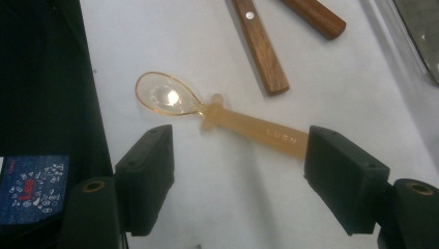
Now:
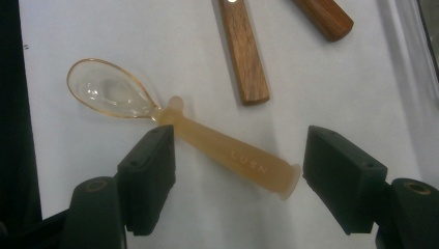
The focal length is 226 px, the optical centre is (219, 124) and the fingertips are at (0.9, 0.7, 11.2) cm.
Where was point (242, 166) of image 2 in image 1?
[277, 140]
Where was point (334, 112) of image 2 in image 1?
[342, 94]
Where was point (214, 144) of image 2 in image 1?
[252, 126]
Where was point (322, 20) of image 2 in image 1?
[322, 24]
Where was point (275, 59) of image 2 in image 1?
[288, 58]
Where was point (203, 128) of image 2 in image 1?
[241, 115]
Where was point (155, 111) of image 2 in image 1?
[201, 107]
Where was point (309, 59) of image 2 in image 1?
[315, 55]
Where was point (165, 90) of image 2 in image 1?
[205, 91]
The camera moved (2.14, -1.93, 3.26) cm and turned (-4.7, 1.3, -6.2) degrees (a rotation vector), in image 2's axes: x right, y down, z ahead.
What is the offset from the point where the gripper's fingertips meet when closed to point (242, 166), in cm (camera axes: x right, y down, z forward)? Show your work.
In image 1: (277, 140)
Lens distortion: small
Without the rotation = (277, 140) rotated by (4.7, -1.3, 6.2) degrees = (270, 127)
Shift in y = 127 − 166 = -39 px
Pixels from centre = 127 − 124 = 3 px
Depth = (focal length × move down − pixels from centre × move ahead) ÷ shift = (226 × (-1.93) − 3 × 3.26) ÷ (-39) = (-436.18 − 9.78) ÷ (-39) = -445.96 ÷ (-39) = 11.4 cm
Right of the camera = (x − centre x) × depth ÷ focal length = (242 − 219) × 11.4 ÷ 226 = 1.2 cm
Down from the camera = (y − centre y) × depth ÷ focal length = (166 − 124) × 11.4 ÷ 226 = 2.1 cm
From the fingertips = (right, down, depth) − fingertips = (1.2, 2.1, 11.4) − (0.9, 0.7, 11.2) = (0.3, 1.4, 0.2) cm
Would closing now pinch that exact spot? maybe
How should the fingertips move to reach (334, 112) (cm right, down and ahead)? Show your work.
In image 1: (342, 94)
Lens distortion: small
Without the rotation = (342, 94) rotated by (4.7, -1.3, 6.2) degrees = (340, 89)
Shift in y = 89 − 112 = -23 px
Pixels from centre = 89 − 124 = -35 px
Depth = (focal length × move down − pixels from centre × move ahead) ÷ shift = (226 × (-1.93) − (-35) × 3.26) ÷ (-23) = (-436.18 − (-114.1)) ÷ (-23) = -322.08 ÷ (-23) = 14.0 cm
Right of the camera = (x − centre x) × depth ÷ focal length = (334 − 219) × 14.0 ÷ 226 = 7.1 cm
Down from the camera = (y − centre y) × depth ÷ focal length = (112 − 124) × 14.0 ÷ 226 = -0.7 cm
From the fingertips = (right, down, depth) − fingertips = (7.1, -0.7, 14.0) − (0.9, 0.7, 11.2) = (6.2, -1.4, 2.8) cm
Would closing now pinch that exact spot? no
